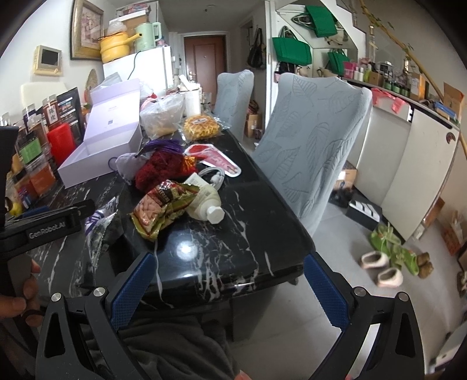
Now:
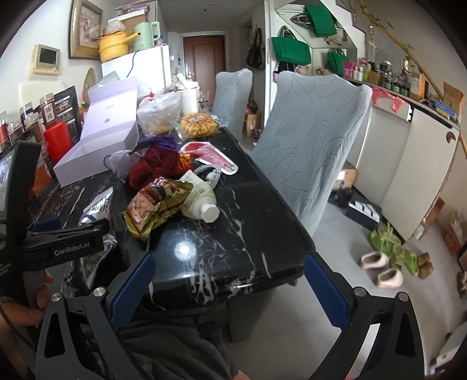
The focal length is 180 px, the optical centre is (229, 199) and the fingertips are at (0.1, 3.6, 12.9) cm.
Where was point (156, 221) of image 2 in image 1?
[163, 223]
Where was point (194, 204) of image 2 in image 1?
[200, 206]
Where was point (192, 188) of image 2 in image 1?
[198, 191]
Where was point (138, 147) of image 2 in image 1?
[144, 150]
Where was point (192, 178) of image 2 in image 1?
[198, 181]
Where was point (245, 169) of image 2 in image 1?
[247, 171]
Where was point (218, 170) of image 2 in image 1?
[222, 172]
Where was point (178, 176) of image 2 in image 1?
[183, 178]
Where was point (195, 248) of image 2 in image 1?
[201, 248]
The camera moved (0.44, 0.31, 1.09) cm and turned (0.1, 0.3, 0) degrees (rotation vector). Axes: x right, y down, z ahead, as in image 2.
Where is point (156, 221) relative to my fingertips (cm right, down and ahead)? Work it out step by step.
In image 1: (163, 223)
Lens distortion: small
Corrected for the turn = (163, 223) rotated by (-0.1, -0.3, 0) degrees = (162, 223)
Parallax in x = 162 - 156 = 6 px, too small to triangulate
Depth ≈ 20.5 cm
Right of the camera ≈ -8.9 cm
Down from the camera ≈ 2.7 cm
From the fingertips = (right, down, depth) - fingertips = (-8.9, 2.7, 20.5) - (0.1, 3.6, 12.9) = (-9.0, -0.9, 7.6) cm
Between the fingers? no
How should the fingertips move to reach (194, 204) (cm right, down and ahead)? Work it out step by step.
In image 1: (200, 206)
Lens distortion: small
Corrected for the turn = (200, 206) rotated by (-0.1, -0.3, 0) degrees = (199, 206)
Parallax in x = 199 - 194 = 5 px, too small to triangulate
Depth ≈ 20.7 cm
Right of the camera = (x - centre x) * depth / focal length = (194 - 229) * 20.7 / 180 = -4.0 cm
Down from the camera = (y - centre y) * depth / focal length = (204 - 199) * 20.7 / 180 = 0.6 cm
From the fingertips = (right, down, depth) - fingertips = (-4.0, 0.6, 20.7) - (0.1, 3.6, 12.9) = (-4.1, -3.0, 7.8) cm
Between the fingers? no
